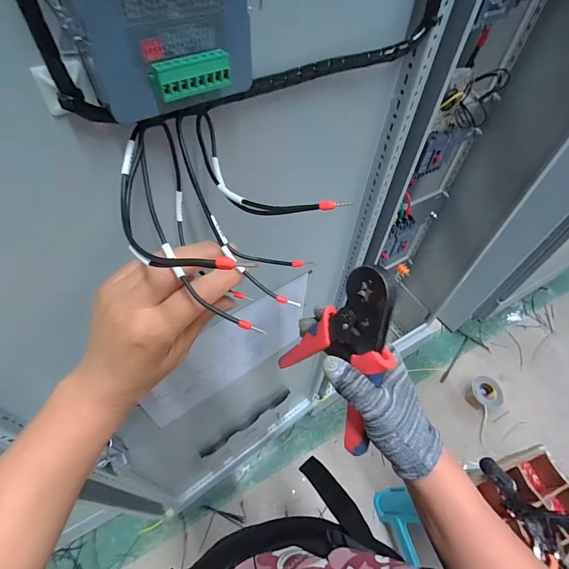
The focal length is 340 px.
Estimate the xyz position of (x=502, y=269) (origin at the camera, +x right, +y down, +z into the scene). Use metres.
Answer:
(0.892, -0.063, 1.398)

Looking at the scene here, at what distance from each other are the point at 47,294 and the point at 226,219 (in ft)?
0.771

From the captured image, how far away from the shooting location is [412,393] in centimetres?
28.5

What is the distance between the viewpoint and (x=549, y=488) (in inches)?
32.38

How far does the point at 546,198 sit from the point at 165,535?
1.703 metres

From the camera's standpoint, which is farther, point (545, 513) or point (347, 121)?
point (545, 513)

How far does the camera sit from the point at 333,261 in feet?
1.926

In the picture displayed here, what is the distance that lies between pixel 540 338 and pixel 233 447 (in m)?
1.470

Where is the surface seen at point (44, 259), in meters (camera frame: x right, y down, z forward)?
(-0.282, -0.029, 0.402)

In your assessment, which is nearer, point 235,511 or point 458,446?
point 235,511

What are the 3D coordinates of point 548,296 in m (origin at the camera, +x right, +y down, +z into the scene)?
(1.290, 0.059, 1.675)

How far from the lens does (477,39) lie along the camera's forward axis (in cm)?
62.4

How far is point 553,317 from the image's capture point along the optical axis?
5.340ft

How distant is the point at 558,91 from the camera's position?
0.741 metres

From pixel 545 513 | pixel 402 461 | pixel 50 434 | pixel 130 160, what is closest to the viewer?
pixel 130 160

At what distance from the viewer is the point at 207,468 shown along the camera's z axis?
0.999 meters

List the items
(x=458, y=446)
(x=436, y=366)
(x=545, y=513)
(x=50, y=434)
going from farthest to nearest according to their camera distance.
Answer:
(x=436, y=366), (x=458, y=446), (x=545, y=513), (x=50, y=434)

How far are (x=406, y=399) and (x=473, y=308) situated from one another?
4.906 feet

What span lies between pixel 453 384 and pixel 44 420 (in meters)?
1.567

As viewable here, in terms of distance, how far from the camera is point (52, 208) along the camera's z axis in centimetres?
40.9

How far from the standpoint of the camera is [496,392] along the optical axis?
1.401 meters

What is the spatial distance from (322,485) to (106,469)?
32.4 cm

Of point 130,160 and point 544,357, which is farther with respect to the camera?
point 544,357
